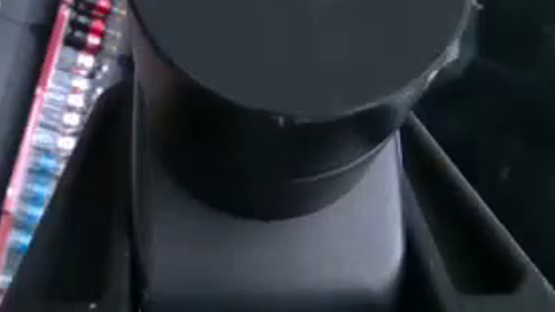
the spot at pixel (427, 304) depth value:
0.087 m
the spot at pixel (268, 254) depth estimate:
0.085 m
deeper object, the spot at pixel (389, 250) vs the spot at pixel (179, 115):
The spot at pixel (389, 250)
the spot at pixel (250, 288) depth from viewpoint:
0.085 m
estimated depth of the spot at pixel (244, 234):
0.085 m
